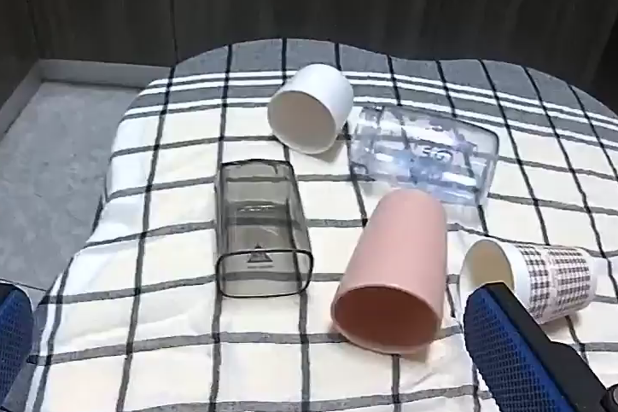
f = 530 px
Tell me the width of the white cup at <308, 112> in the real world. 3.2 inches
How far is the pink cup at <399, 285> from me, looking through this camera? 11.6 inches
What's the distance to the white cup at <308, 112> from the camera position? 17.9 inches
